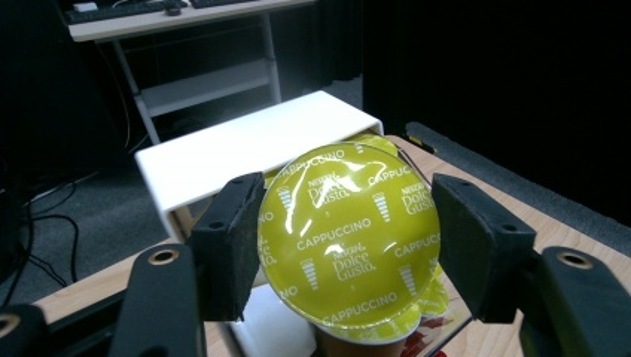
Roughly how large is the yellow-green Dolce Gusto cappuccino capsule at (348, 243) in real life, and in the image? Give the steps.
Physical size ≈ 4.9 cm
Opposite edges: (348, 143), (348, 327)
Apparent size = 327 - 143 = 184 px
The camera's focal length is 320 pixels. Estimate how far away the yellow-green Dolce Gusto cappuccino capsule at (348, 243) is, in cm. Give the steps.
Distance from the camera = focal length * physical size / apparent size = 320 * 4.9 / 184 = 8.5 cm
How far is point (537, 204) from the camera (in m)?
1.490
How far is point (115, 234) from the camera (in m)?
1.365
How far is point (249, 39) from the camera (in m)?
1.917
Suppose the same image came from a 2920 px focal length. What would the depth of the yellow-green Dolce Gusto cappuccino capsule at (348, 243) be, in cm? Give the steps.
Distance from the camera = focal length * physical size / apparent size = 2920 * 4.9 / 184 = 77.8 cm
